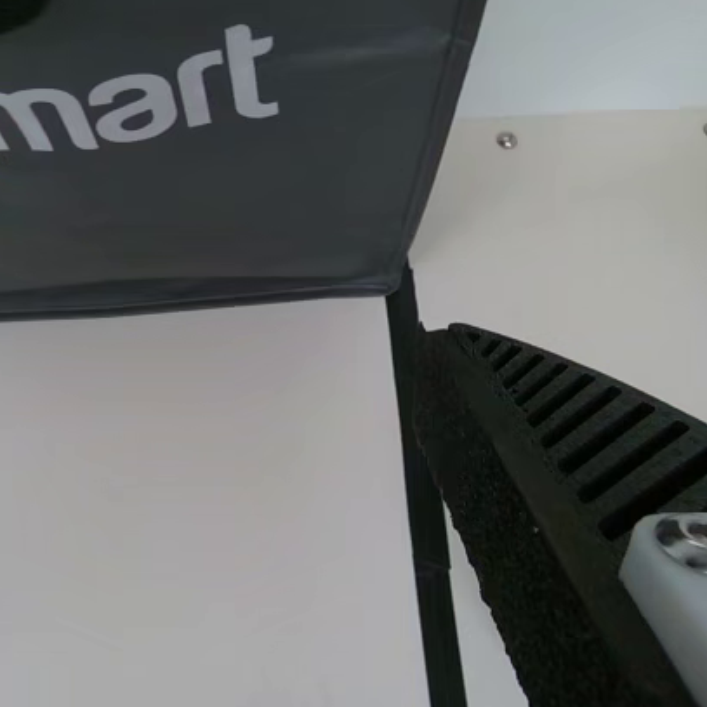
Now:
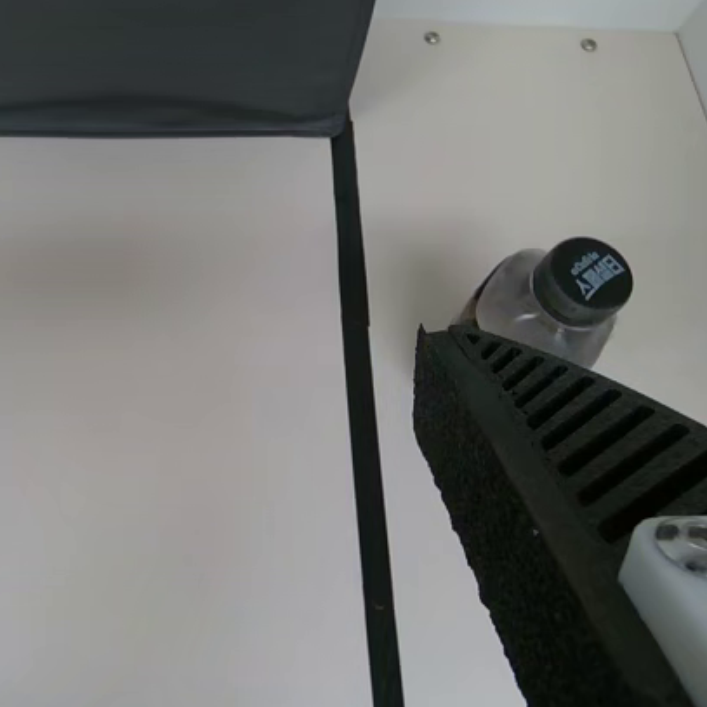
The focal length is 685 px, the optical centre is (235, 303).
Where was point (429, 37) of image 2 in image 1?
[504, 140]
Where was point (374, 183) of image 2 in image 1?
hidden
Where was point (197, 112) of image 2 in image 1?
[214, 284]
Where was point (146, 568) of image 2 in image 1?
out of view
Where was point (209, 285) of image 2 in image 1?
[242, 516]
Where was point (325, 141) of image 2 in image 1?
[379, 299]
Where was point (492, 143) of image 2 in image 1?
[596, 282]
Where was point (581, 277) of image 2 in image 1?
out of view
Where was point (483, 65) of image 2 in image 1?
[576, 170]
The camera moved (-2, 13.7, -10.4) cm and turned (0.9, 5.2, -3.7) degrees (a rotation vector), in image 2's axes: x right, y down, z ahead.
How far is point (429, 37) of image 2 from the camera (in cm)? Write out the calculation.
Match in image 1: (504, 140)
Lens distortion: small
With the camera's turn undone = (504, 140) rotated by (-0.9, -5.2, 3.7) degrees = (443, 171)
Shift in y = 171 - 37 = 134 px
Pixels from centre = 171 - 303 = -132 px
Depth = (focal length · move down - pixels from centre · move ahead) / shift = (685 · 13.7 - (-132) · (-10.4)) / 134 = (9384.5 - 1372.8) / 134 = 8011.7 / 134 = 59.8 cm
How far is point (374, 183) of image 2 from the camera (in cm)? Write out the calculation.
Match in image 1: hidden, so can't triangulate
Depth ≈ 52.5 cm
